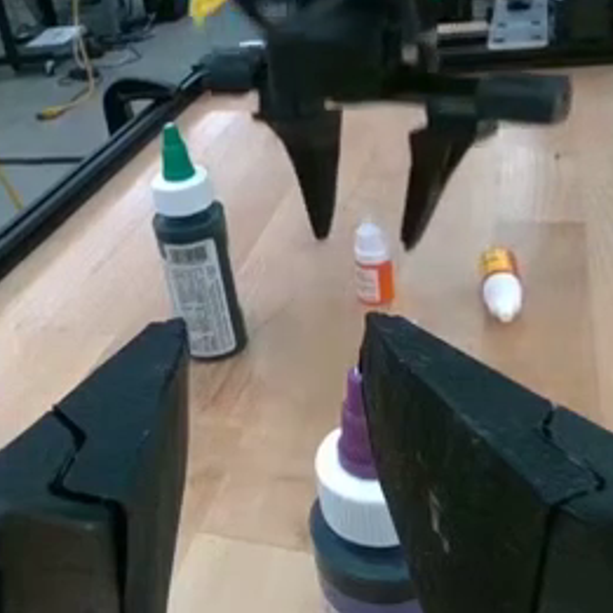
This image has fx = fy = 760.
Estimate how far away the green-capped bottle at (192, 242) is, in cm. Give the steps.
True span ≈ 12.1 cm
Endpoints: (171, 121), (213, 357)
Span in pixels = √((213 - 171)² + (357 - 121)²) = 240 px
Depth = focal length × true span / span in pixels = 760 × 12.1 / 240 = 38.3 cm
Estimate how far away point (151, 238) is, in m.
0.520
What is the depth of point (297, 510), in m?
0.293
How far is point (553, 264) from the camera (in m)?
0.406
